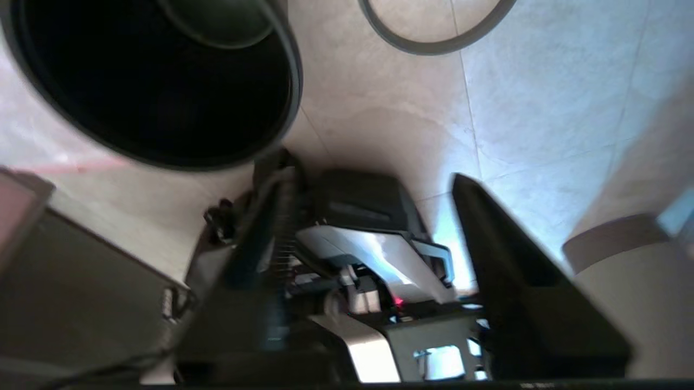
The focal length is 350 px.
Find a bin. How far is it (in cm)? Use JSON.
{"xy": [163, 81], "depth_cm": 47.5}
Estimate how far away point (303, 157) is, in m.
0.775
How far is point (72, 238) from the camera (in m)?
0.884
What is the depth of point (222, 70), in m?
0.555
